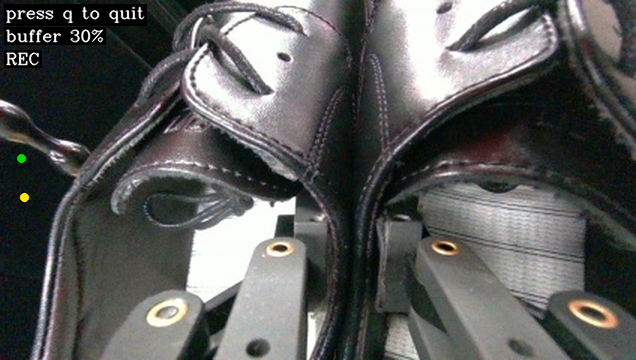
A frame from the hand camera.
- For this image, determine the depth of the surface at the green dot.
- 34.0 inches, roughly.
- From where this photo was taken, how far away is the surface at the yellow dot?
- The depth is 34.6 inches.
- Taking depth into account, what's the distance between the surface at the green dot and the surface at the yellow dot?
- I'd say 4.2 inches.
